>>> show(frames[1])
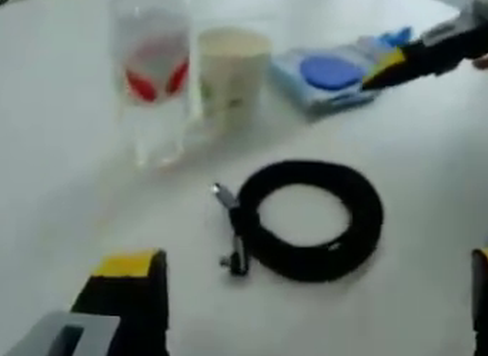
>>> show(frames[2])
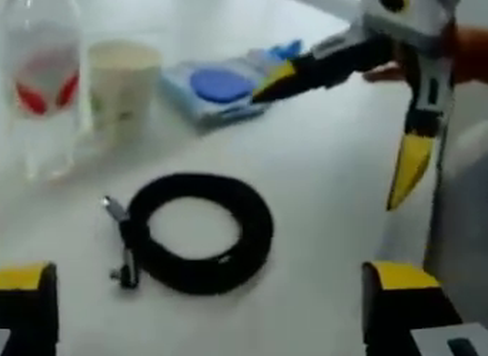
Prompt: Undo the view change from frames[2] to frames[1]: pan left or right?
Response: Right

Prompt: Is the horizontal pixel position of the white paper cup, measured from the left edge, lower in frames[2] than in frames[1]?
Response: Yes

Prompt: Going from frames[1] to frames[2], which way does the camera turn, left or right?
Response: Right

